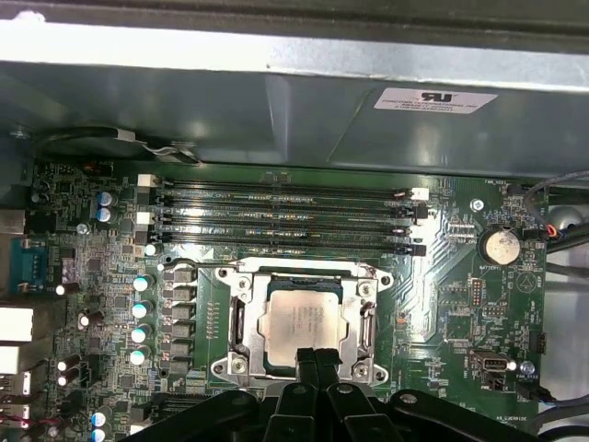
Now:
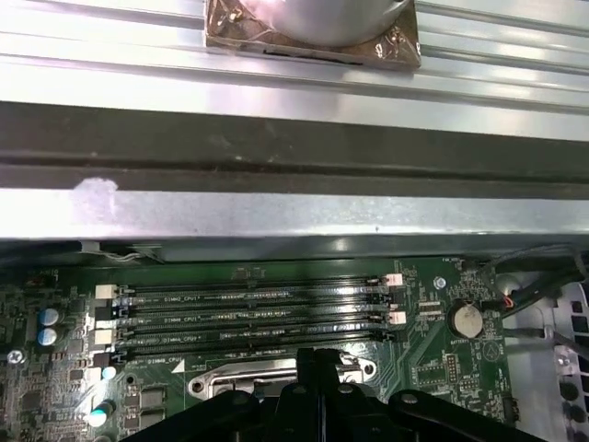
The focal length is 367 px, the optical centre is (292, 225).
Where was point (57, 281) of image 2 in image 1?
[113, 171]
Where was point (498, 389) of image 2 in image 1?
[527, 320]
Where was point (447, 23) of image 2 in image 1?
out of view
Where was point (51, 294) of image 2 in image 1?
[108, 181]
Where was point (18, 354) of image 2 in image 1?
[84, 227]
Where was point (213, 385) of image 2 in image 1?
[236, 273]
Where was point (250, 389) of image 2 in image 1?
[267, 280]
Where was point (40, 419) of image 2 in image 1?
[101, 279]
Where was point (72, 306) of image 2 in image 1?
[124, 193]
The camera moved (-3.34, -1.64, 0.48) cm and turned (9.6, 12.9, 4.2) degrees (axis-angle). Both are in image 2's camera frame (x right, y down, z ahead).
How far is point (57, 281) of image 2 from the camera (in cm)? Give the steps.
In image 1: (113, 171)
Lens distortion: small
Corrected for the turn = (113, 171) rotated by (-9.6, -12.9, -4.2) degrees = (-4, 248)
Disparity in x = -4 - 57 = -61 px
Pixels from centre = -4 - 292 = -296 px
Depth = (focal length * move right - pixels from centre * move ahead) / disparity = (367 * (-3.34) - (-296) * 0.48) / (-61) = (-1225.78 - (-142.08)) / (-61) = -1083.7 / (-61) = 17.8 cm
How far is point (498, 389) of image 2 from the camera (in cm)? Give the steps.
In image 1: (527, 320)
Lens distortion: small
Corrected for the turn = (527, 320) rotated by (-9.6, -12.9, -4.2) degrees = (440, 360)
Disparity in x = 440 - 498 = -58 px
Pixels from centre = 440 - 292 = 148 px
Depth = (focal length * move right - pixels from centre * move ahead) / disparity = (367 * (-3.34) - 148 * 0.48) / (-58) = (-1225.78 - 71.04) / (-58) = -1296.82 / (-58) = 22.4 cm
